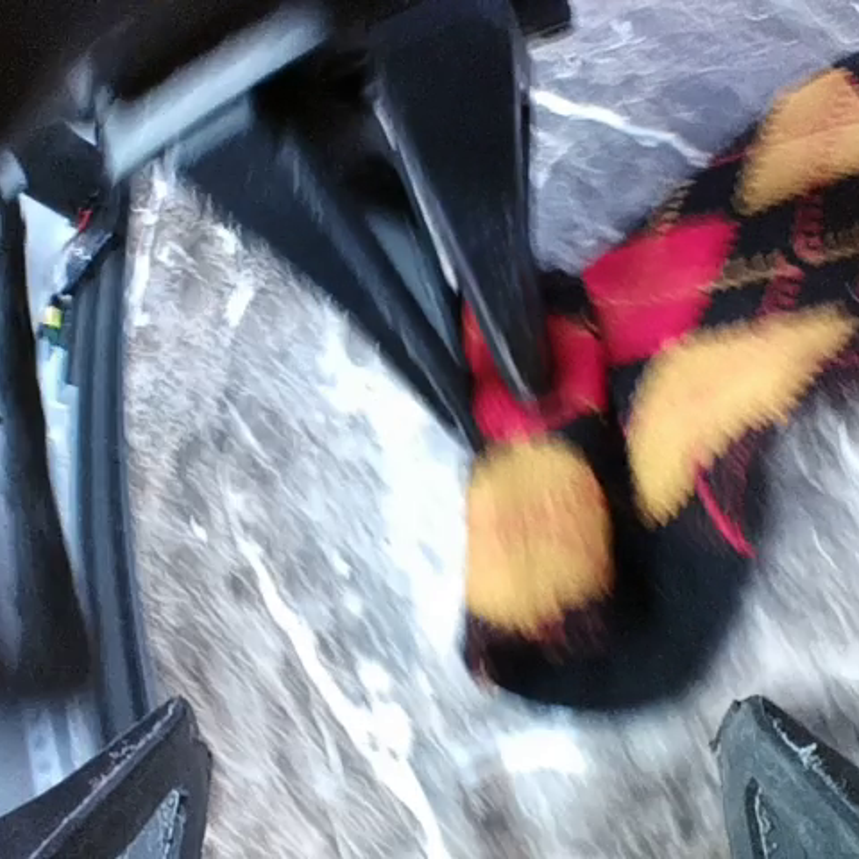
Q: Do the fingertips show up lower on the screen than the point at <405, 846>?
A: no
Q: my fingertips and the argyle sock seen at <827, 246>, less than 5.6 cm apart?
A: no
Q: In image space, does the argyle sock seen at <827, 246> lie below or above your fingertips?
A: above
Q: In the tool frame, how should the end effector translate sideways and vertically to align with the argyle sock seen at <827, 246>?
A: right by 7.7 cm, up by 7.5 cm
